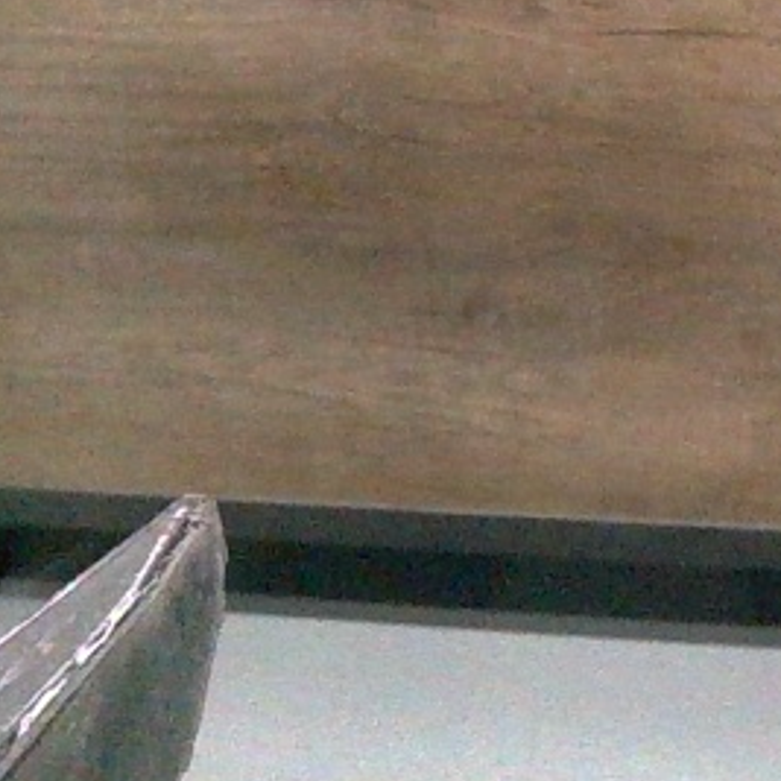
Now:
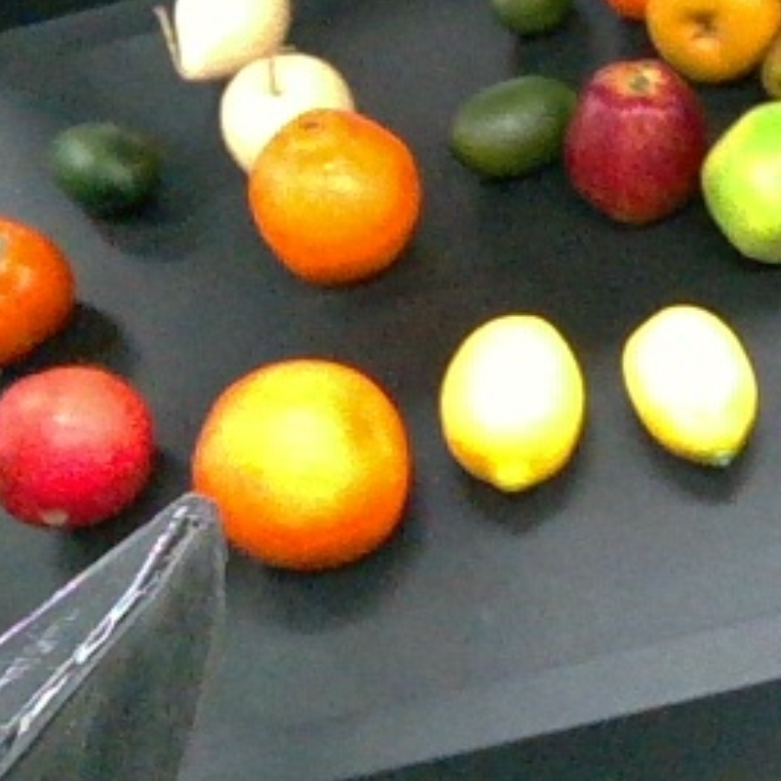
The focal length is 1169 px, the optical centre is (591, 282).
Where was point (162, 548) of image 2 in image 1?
on the gripper
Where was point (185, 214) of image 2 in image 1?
hidden
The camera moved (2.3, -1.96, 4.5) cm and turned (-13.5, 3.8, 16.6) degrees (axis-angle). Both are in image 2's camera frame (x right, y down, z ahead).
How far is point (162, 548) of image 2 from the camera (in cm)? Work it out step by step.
Same point in image 1: it moves with the camera, so can't triangulate
Depth: about 9.1 cm
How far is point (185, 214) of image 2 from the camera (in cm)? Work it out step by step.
Same point in image 1: hidden, so can't triangulate
Depth: about 76.6 cm
